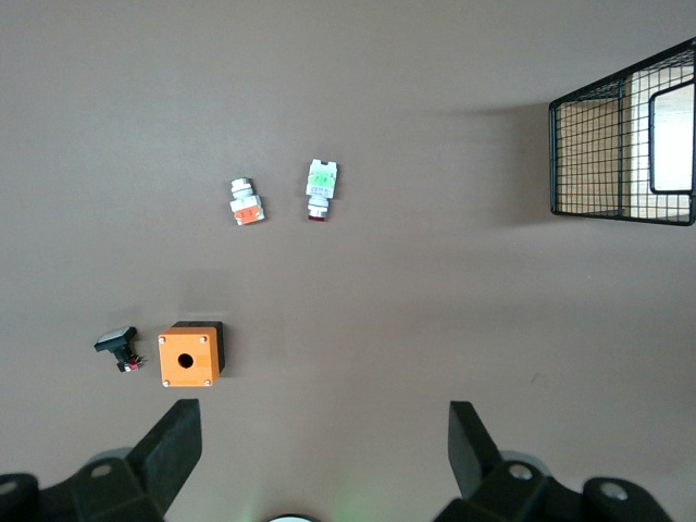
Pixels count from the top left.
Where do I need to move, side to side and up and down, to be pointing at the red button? 1.2 in to the left, then 5.2 in up
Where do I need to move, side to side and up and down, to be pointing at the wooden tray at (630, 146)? 11.9 in to the right, then 6.4 in up
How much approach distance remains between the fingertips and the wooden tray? 11.4 in
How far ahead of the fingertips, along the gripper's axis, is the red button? 16.9 in
